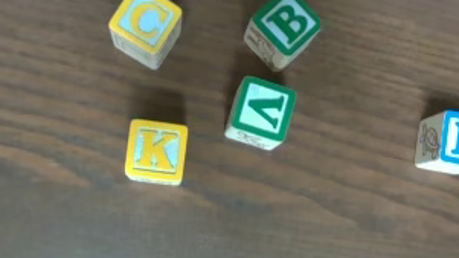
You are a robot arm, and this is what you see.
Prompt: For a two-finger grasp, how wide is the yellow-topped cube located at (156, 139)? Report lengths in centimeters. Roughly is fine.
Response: Roughly 3 cm.

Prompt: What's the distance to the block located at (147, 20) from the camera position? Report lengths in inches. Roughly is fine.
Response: It's about 10 in away.

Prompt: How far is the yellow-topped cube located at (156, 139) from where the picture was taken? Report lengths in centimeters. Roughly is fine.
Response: Maybe 26 cm.

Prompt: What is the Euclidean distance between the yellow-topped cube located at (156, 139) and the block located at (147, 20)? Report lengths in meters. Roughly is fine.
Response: 0.06 m or so.

